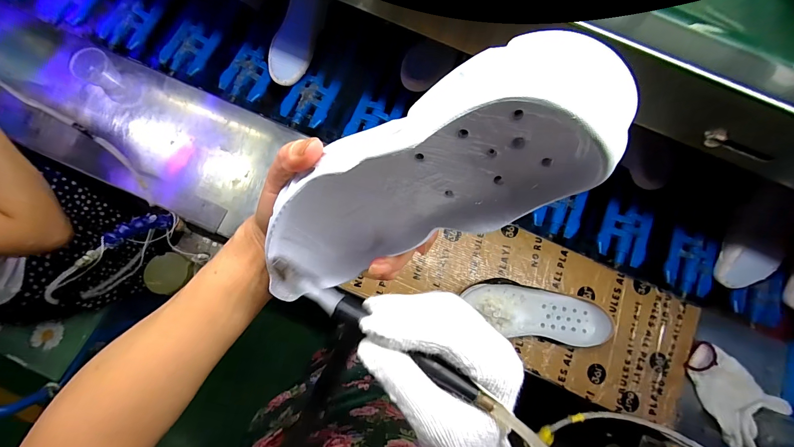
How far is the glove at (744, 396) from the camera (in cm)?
54.3
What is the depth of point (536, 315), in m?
0.55
